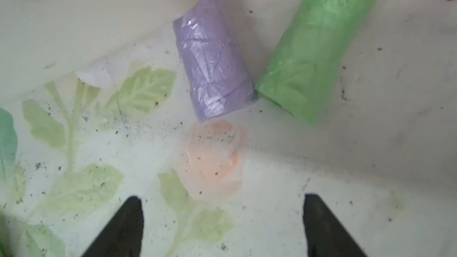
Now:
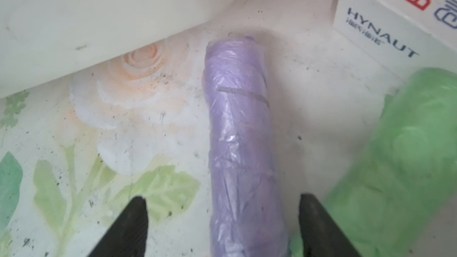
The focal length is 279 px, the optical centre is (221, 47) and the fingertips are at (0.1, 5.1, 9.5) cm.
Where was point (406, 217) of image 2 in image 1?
[334, 36]
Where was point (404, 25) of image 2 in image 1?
out of view
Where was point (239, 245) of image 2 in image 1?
[215, 97]
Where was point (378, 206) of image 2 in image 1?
[313, 37]
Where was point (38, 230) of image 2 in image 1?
[45, 154]
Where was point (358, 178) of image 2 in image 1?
[298, 21]
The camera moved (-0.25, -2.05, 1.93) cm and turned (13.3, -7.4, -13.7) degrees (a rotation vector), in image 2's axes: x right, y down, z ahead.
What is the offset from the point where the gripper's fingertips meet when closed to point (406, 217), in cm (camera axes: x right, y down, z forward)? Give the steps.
In image 1: (334, 36)
Lens distortion: small, but non-square pixels can throw off triangulation
Depth by eye ~ 11.0 cm
Right of the camera ~ 7.3 cm
Down from the camera ~ 6.3 cm
Offset = (right, down, depth) - fingertips = (7.3, 6.3, 11.0) - (0.1, 5.1, 9.5) = (7.2, 1.2, 1.5) cm
Would closing now pinch that exact spot? no
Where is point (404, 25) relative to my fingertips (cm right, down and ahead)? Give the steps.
In image 1: out of view, so can't triangulate
Depth by eye ~ 13.2 cm
Right of the camera ~ 8.6 cm
Down from the camera ~ -0.9 cm
Offset = (right, down, depth) - fingertips = (8.6, -0.9, 13.2) - (0.1, 5.1, 9.5) = (8.5, -6.0, 3.7) cm
Would closing now pinch that exact spot? no
